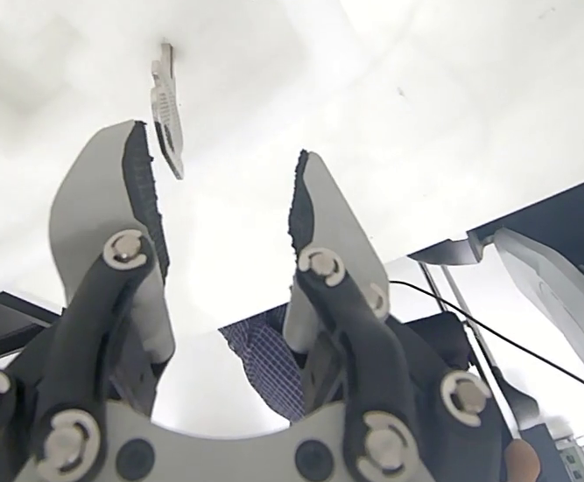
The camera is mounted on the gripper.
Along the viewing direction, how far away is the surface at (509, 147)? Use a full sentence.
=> From where the picture was taken, the surface at (509, 147) is about 25.4 centimeters away.
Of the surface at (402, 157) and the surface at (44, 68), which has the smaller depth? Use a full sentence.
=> Between the surface at (44, 68) and the surface at (402, 157), the nearer to the camera turns out to be the surface at (44, 68).
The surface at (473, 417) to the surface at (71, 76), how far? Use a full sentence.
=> The surface at (473, 417) and the surface at (71, 76) are 13.7 centimeters apart.
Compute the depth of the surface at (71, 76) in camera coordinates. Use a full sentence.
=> The camera is separated from the surface at (71, 76) by 12.2 centimeters.
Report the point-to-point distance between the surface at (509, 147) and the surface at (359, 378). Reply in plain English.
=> Straight-line distance, the surface at (509, 147) to the surface at (359, 378): 22.5 centimeters.
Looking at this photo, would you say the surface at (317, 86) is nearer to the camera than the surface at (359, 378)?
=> no
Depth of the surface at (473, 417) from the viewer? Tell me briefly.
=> The surface at (473, 417) sits 7.8 centimeters from the camera.
